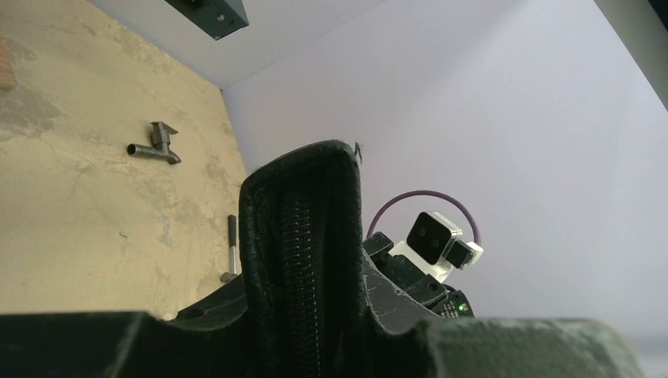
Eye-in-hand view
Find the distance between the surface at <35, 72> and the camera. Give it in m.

about 0.449 m

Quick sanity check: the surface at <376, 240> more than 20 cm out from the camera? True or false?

true

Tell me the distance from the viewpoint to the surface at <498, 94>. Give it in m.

about 0.784 m

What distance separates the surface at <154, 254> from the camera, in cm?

about 51.2 cm

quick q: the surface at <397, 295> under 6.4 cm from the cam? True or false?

false

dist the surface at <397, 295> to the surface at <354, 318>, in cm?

about 1.8 cm

